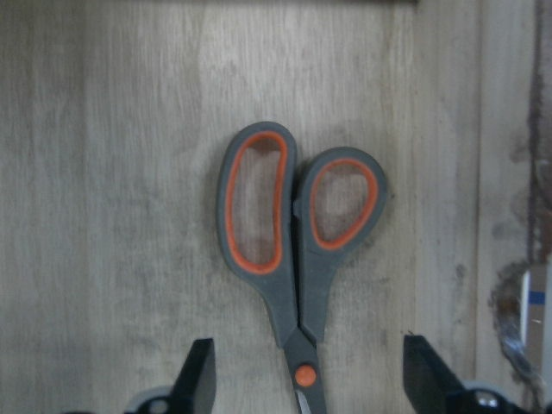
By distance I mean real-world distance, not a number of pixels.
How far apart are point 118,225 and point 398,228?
0.133m

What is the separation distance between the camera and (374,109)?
0.188 meters

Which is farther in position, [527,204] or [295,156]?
[295,156]

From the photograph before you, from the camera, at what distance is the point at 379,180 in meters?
0.187

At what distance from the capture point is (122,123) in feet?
0.594

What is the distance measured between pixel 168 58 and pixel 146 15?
0.067 feet

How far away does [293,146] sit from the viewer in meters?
0.182

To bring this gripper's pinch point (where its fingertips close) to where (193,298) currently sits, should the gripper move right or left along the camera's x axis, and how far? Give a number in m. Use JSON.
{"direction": "left", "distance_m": 0.052}

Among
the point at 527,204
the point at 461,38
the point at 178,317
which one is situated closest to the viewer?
the point at 527,204

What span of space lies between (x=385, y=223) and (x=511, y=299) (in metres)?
0.063

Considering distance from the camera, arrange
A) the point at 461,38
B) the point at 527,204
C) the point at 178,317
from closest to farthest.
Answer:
the point at 527,204, the point at 461,38, the point at 178,317

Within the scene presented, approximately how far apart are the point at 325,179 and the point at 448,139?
0.190 ft

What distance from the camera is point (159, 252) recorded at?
0.187m

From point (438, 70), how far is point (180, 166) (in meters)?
0.126

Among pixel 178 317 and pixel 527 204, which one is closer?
pixel 527 204

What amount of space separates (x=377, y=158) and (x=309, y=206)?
0.041 meters

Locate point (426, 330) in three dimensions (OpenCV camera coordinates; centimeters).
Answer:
(7.3, 5.9, 19.4)

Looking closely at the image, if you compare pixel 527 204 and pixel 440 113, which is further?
pixel 440 113

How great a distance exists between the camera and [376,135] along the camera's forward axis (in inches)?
7.47

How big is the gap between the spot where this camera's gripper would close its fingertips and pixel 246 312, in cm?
4.3

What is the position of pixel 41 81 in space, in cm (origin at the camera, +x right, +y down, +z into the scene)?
(-10.4, -5.6, 17.7)

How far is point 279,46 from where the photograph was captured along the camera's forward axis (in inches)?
7.21

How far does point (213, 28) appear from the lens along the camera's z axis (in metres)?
0.180

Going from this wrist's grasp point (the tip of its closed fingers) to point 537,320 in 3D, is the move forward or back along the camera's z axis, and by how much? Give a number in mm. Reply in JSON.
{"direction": "back", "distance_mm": 19}

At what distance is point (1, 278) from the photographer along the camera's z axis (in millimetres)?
183

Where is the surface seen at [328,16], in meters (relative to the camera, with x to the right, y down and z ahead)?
(0.023, -0.088, 0.183)

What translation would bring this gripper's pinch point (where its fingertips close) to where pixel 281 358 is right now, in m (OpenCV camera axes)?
(-0.010, 0.016, 0.036)
